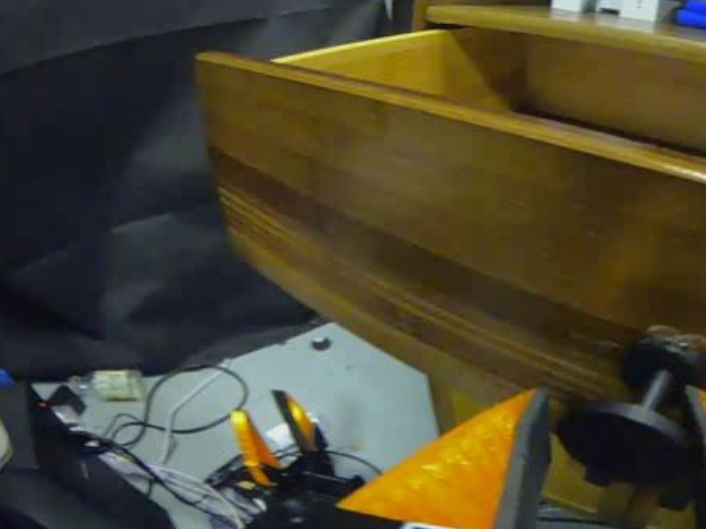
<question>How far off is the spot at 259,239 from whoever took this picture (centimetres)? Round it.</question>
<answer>~31 cm</answer>
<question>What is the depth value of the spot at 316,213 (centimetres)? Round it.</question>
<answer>~24 cm</answer>
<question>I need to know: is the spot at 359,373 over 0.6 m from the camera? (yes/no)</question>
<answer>yes</answer>
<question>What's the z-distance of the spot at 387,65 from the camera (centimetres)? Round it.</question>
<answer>~33 cm</answer>
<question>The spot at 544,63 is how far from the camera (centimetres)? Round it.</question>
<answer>~42 cm</answer>
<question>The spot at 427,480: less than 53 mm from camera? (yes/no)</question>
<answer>no</answer>
